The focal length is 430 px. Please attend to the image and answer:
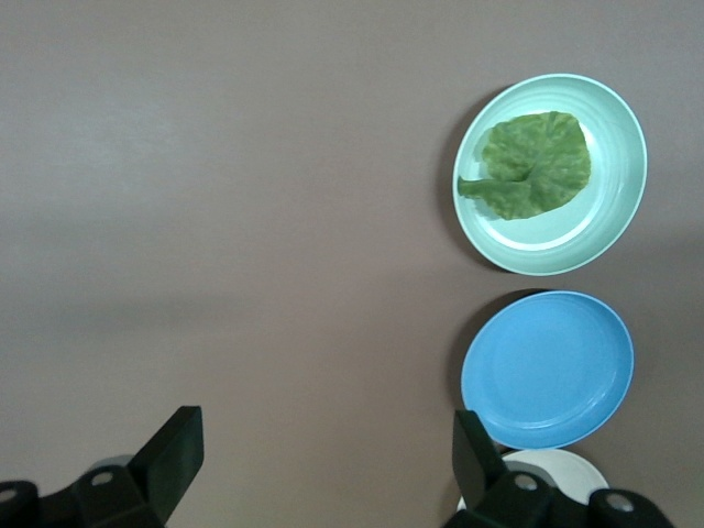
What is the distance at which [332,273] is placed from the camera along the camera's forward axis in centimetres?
46.3

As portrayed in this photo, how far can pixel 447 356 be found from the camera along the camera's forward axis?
0.494 m

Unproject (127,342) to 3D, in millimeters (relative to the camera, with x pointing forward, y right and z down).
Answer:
(471, -254, 82)

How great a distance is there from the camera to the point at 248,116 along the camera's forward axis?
421 mm

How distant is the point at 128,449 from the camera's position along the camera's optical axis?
502 millimetres

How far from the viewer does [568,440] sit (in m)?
0.504

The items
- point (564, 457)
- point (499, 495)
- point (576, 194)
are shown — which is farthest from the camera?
point (564, 457)

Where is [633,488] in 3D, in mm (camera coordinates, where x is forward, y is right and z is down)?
(551, 362, 287)

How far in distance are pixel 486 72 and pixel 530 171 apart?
0.354ft

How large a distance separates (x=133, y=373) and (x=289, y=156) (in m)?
0.301

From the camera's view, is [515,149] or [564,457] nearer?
[515,149]

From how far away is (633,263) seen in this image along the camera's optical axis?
1.563ft

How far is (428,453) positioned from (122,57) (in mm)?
544

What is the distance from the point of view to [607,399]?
0.501m

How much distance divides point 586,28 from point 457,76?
0.443 ft

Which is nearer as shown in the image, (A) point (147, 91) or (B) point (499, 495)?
(B) point (499, 495)

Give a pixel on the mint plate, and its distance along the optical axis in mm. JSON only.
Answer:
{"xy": [616, 210], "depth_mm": 445}

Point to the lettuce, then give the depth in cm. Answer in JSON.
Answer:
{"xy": [529, 165], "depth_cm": 43.1}

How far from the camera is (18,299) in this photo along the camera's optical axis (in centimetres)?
45.3
